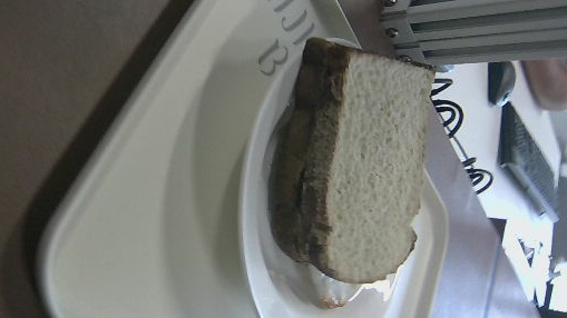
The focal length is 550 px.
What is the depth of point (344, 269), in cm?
30.3
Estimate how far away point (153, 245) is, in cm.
26.0
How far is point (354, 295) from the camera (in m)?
0.36
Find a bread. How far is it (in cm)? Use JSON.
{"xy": [345, 199], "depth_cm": 30.5}
